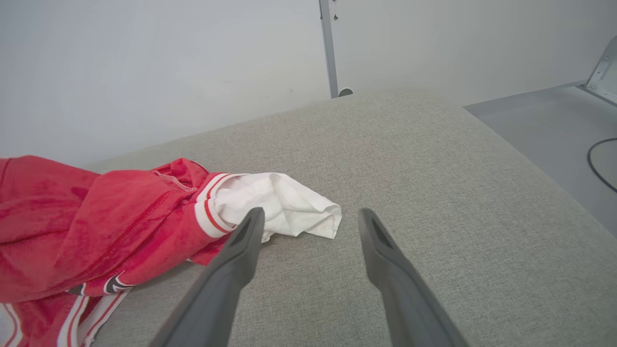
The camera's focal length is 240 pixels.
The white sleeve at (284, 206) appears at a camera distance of 18.9 centimeters.
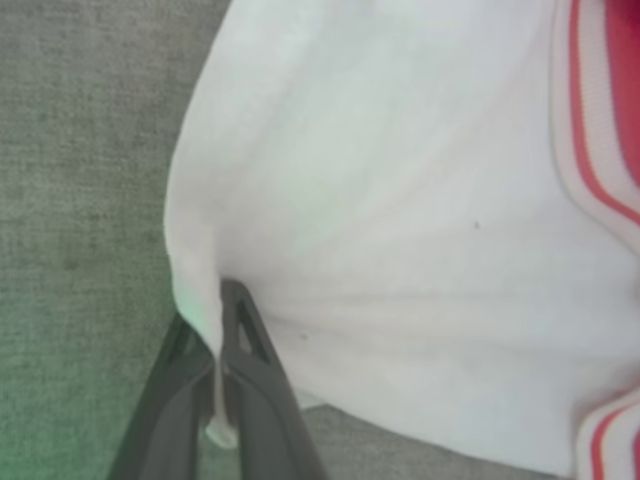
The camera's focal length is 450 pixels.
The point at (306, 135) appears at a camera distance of 8.5 centimeters.
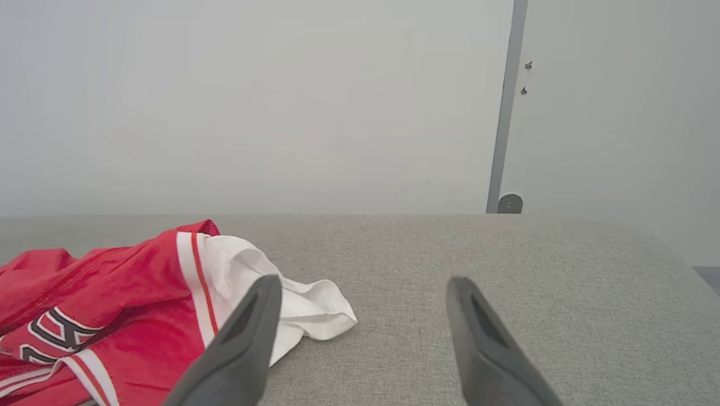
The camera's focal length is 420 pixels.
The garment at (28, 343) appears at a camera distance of 26.8 centimeters.
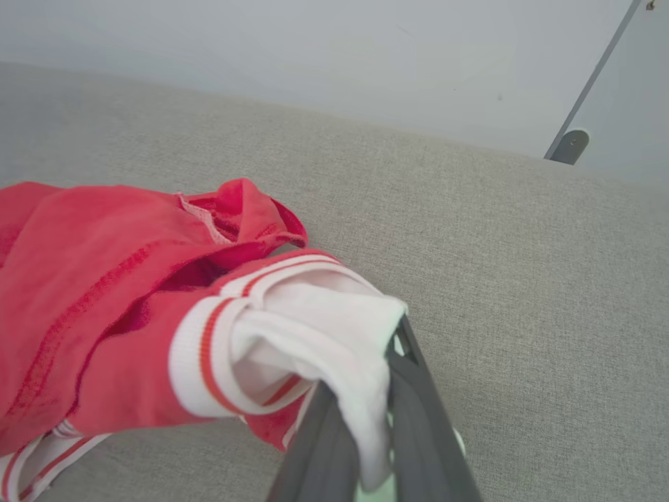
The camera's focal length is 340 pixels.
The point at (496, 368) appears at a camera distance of 20.9 centimeters.
